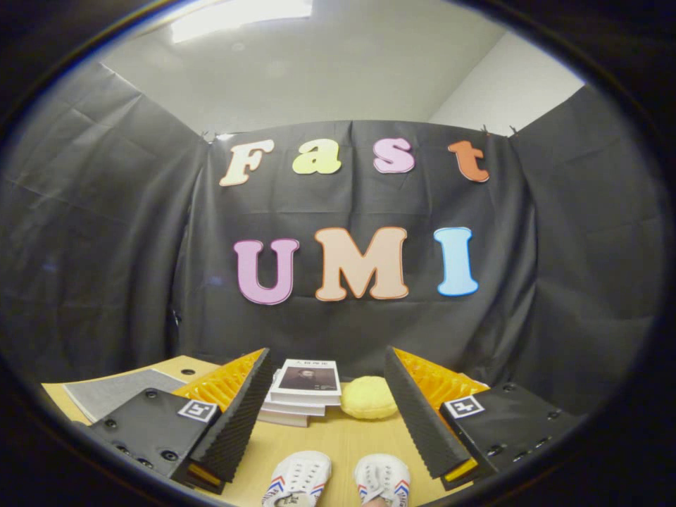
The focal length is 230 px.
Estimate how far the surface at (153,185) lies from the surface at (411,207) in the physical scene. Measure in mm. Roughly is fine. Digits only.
1272
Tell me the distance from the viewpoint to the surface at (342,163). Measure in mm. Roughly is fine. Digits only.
1060
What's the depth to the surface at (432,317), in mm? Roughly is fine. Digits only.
843
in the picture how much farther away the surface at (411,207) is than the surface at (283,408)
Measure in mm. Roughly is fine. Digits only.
545
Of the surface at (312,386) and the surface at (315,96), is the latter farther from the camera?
Yes
